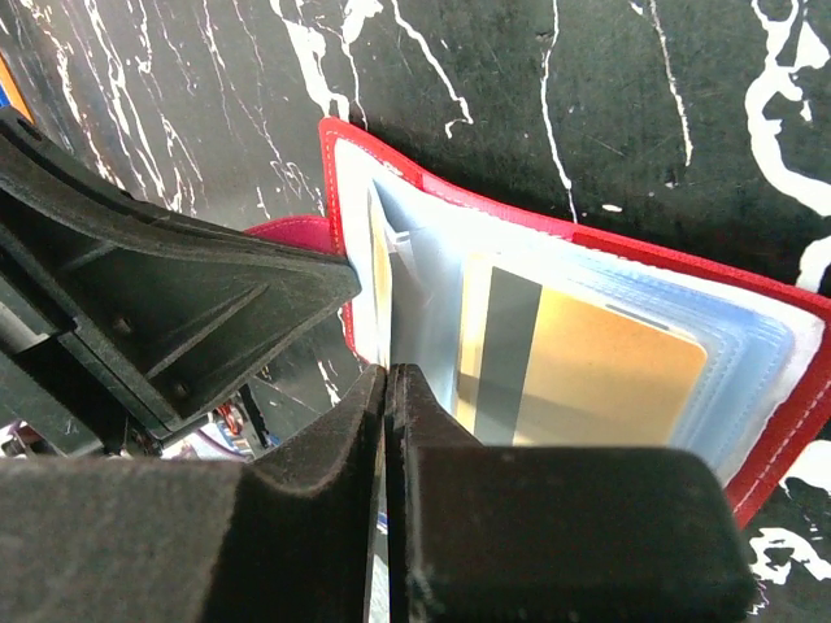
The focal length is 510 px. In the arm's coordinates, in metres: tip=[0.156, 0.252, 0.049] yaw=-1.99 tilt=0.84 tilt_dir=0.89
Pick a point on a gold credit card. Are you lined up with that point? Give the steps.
Gold credit card: pixel (561, 366)
Where the gripper would land, going straight down: (426, 349)
Gap right in the image ~ 0.038 m
Gap up in the image ~ 0.011 m (as if seen from straight overhead; perspective puts the point's pixel below the landing spot)
Image right, in the arm's axes = (cos(yaw), sin(yaw)) = (cos(-1.99), sin(-1.99)) = (-0.407, -0.913)
Image up, in the arm's axes = (-sin(yaw), cos(yaw)) = (0.913, -0.407)
Move = gap right * image right + gap up * image up = 0.038 * (-0.407, -0.913) + 0.011 * (0.913, -0.407) = (-0.005, -0.039) m
Target = tip + move = (0.156, 0.252) + (-0.005, -0.039) = (0.151, 0.213) m
Distance to move = sqrt((-0.005)**2 + (-0.039)**2) = 0.039 m
Lined up (within 0.02 m)? 0.039 >= 0.02, so no
